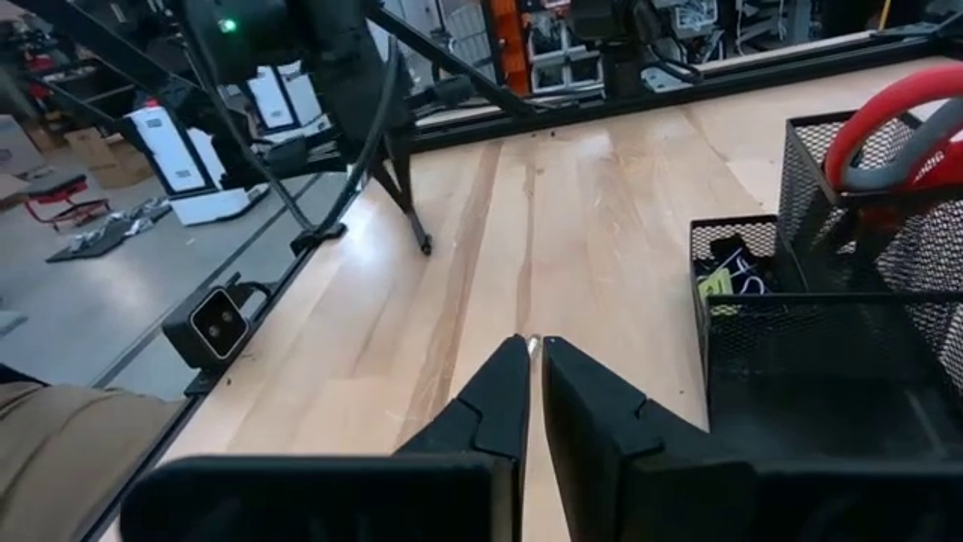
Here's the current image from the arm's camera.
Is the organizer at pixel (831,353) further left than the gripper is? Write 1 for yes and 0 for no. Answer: 0
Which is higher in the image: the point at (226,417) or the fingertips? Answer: the fingertips
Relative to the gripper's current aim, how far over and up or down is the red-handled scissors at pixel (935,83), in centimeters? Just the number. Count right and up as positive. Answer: 13.0, 5.8
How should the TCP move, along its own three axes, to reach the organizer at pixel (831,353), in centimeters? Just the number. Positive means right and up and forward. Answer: 15.9, -6.4, 11.1
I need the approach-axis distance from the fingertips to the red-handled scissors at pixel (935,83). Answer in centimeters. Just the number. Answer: 6.6
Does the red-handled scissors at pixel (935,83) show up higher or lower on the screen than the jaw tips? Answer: higher
